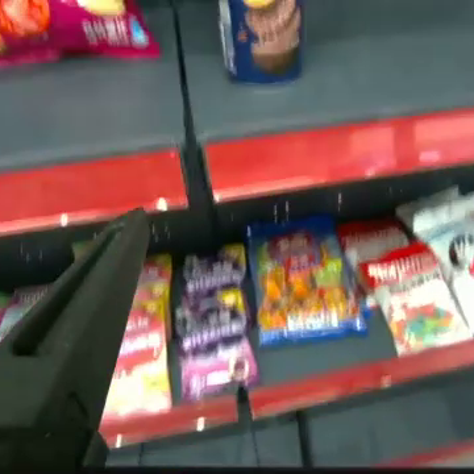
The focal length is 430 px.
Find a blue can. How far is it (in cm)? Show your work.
Pixel: (261, 21)
Edges: (223, 42), (300, 42)
Size in pixels = 300 - 223 = 77 px
Physical size ~ 6.2 cm
Depth = focal length * physical size / size in pixels = 430 * 6.2 / 77 = 34.6 cm
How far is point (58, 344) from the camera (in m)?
0.08
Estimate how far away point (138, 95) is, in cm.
35.4
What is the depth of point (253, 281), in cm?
70.7
